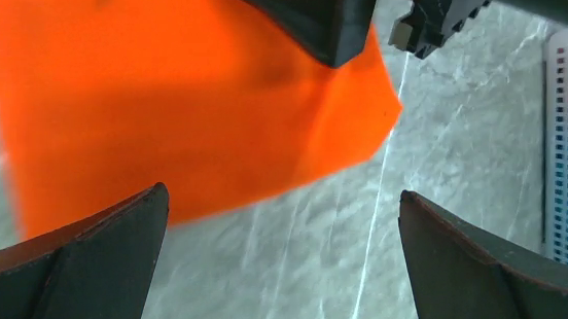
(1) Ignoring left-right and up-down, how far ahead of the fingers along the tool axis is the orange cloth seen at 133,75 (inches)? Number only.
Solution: 2.6
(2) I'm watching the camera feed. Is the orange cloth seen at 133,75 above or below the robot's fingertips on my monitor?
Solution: above
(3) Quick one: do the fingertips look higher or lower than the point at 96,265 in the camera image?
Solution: higher
